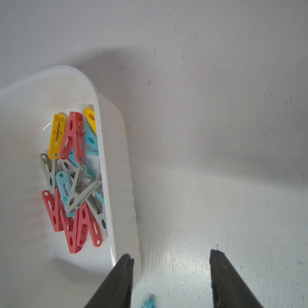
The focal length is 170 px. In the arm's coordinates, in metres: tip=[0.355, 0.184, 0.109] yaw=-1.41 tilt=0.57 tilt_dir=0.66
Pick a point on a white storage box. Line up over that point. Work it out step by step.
White storage box: at (16, 159)
Where the gripper would land: (182, 211)
Offset right in the picture ~ -0.206 m
Offset up in the picture ~ 0.051 m
Picture right, in the arm's axes = (cos(yaw), sin(yaw)) = (cos(-1.41), sin(-1.41)) = (0.160, -0.987)
Picture up, in the arm's axes = (-sin(yaw), cos(yaw)) = (0.987, 0.160)
Move = offset right * picture right + offset up * picture up = -0.206 * (0.160, -0.987) + 0.051 * (0.987, 0.160) = (0.017, 0.211) m
Goal = tip + move = (0.355, 0.184) + (0.017, 0.211) = (0.372, 0.395) m
Distance to move = sqrt(0.017**2 + 0.211**2) = 0.212 m
Already lined up (within 0.02 m)? 0.212 >= 0.02, so no
